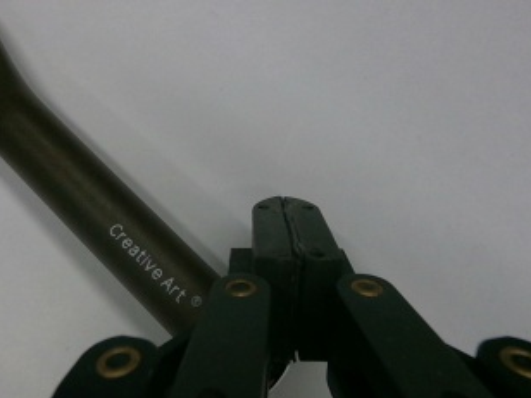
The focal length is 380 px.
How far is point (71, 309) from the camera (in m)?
0.10
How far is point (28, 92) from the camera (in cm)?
9.8
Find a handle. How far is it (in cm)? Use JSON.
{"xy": [118, 228], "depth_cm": 8.4}
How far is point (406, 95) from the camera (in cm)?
15.0
